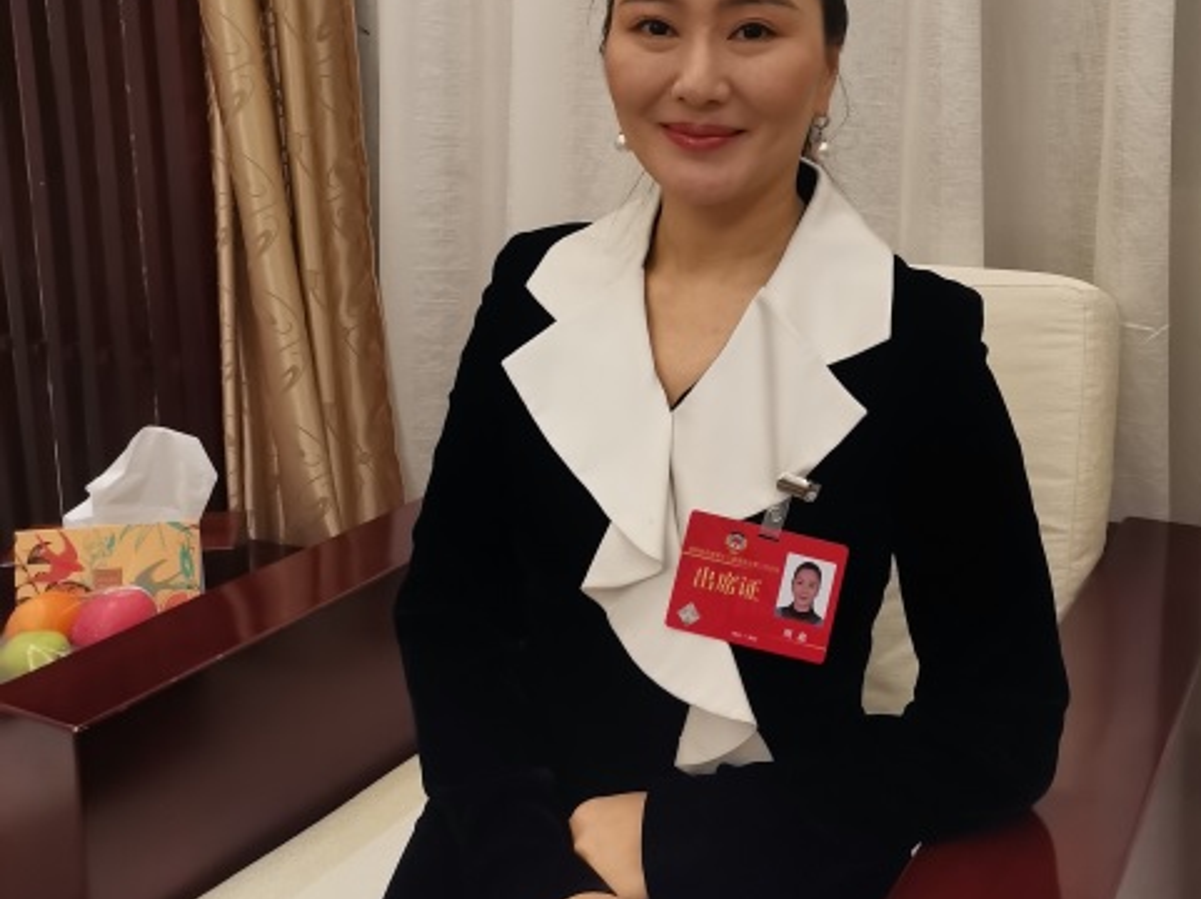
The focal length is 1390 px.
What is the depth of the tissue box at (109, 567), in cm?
140.6
